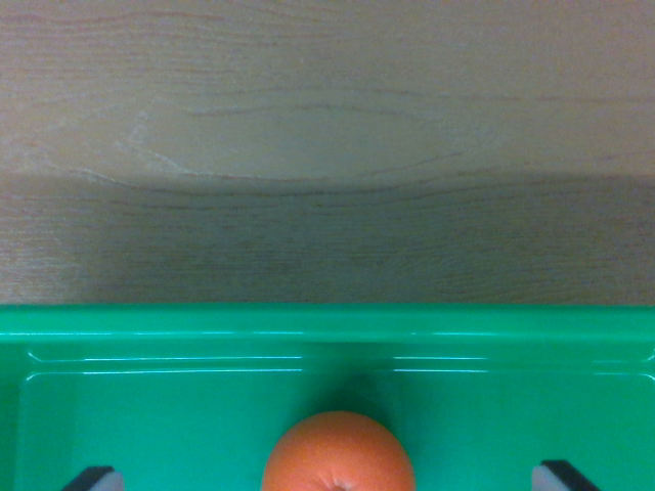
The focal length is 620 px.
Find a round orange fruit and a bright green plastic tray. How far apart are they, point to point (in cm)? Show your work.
Round orange fruit: at (339, 452), depth: about 27.4 cm
Bright green plastic tray: at (328, 323), depth: about 21.6 cm
Gap in the image plane: about 6.3 cm
Depth gap = 27.4 - 21.6 = 5.8 cm
Total distance = sqrt(gap in the image plane^2 + depth gap^2) = sqrt(6.3^2 + 5.8^2) = 8.6 cm
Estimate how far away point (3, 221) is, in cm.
35.4
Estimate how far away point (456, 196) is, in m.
0.351
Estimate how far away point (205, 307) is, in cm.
22.0
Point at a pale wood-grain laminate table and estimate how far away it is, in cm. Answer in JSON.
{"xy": [328, 133], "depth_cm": 35.4}
